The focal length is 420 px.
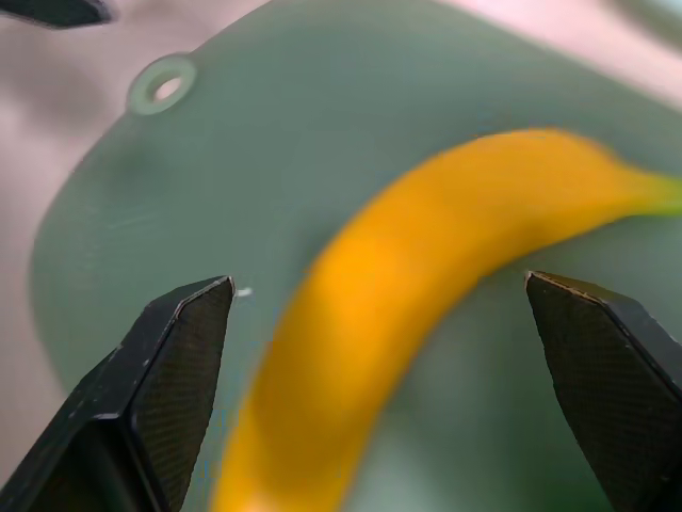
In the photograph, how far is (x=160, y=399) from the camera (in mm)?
62

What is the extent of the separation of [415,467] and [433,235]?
0.058 m

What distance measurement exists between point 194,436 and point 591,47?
179 mm

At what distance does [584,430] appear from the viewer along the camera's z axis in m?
0.076

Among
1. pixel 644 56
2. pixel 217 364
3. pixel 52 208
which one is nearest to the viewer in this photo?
pixel 217 364

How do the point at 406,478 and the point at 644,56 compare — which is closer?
the point at 406,478

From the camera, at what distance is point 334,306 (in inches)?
4.00

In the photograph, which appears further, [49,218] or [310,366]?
[49,218]

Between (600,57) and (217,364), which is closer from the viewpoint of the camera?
(217,364)

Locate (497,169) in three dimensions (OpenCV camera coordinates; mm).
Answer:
(44, -23, 113)

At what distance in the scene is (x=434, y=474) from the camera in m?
0.102

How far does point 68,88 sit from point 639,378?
0.873ft

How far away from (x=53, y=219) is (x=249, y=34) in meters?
0.124

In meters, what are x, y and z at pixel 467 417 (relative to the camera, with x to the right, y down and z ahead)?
(0.032, 0.040, 0.103)

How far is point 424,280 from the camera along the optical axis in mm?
103

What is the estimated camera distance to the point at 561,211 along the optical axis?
0.110m

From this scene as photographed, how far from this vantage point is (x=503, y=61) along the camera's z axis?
15.8cm

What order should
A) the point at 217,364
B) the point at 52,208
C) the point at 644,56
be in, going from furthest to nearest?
the point at 52,208, the point at 644,56, the point at 217,364

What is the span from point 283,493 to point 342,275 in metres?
0.050

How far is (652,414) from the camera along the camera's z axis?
0.198 feet

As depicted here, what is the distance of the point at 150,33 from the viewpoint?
0.219 metres

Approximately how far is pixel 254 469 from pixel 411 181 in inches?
3.14

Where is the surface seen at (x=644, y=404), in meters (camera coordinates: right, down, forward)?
(0.046, 0.022, 0.062)
